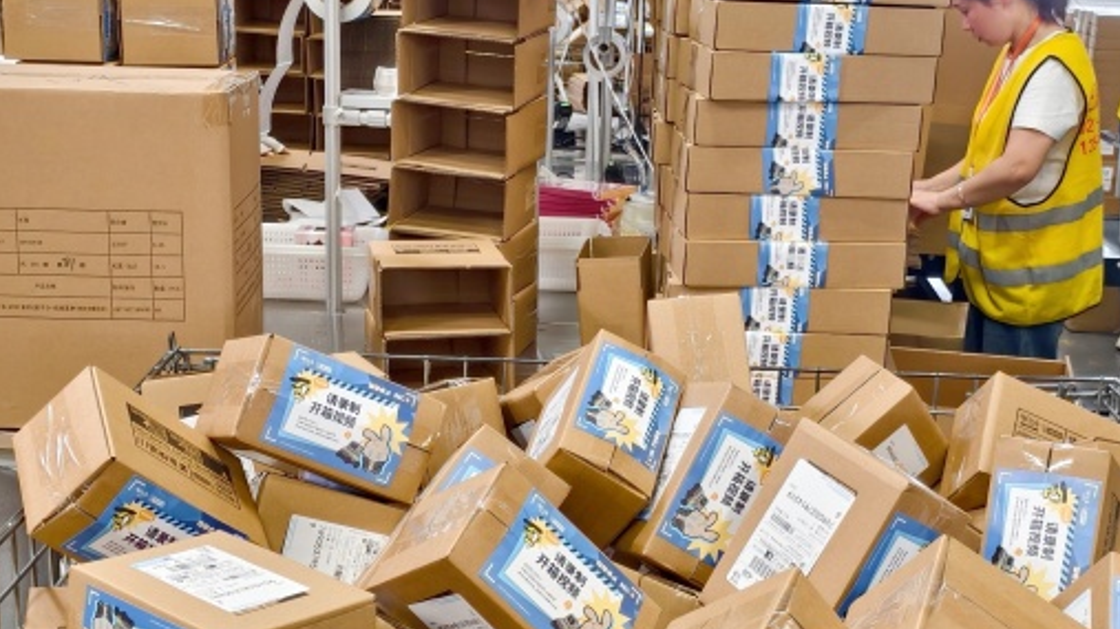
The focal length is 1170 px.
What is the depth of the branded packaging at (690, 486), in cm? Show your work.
Endpoints: (744, 390), (663, 575)
Actual span ≈ 21.8 cm
Span in the image = sqrt((744 - 663)^2 + (575 - 390)^2) = 202 px
Distance from the camera = focal length * actual span / span in the image = 1170 * 21.8 / 202 = 126.3 cm
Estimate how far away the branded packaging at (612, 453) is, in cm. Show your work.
Endpoints: (664, 367), (561, 509)
Actual span ≈ 18.4 cm
Span in the image = sqrt((664 - 561)^2 + (509 - 367)^2) = 175 px
Distance from the camera = focal length * actual span / span in the image = 1170 * 18.4 / 175 = 123.0 cm
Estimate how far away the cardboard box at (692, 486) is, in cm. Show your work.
Endpoints: (747, 391), (662, 574)
Actual span ≈ 21.7 cm
Span in the image = sqrt((747 - 662)^2 + (574 - 391)^2) = 202 px
Distance from the camera = focal length * actual span / span in the image = 1170 * 21.7 / 202 = 125.7 cm
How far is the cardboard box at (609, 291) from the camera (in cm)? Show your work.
Endpoints: (641, 236), (641, 347)
Actual span ≈ 17.1 cm
Span in the image = 347 - 236 = 111 px
Distance from the camera = focal length * actual span / span in the image = 1170 * 17.1 / 111 = 180.2 cm
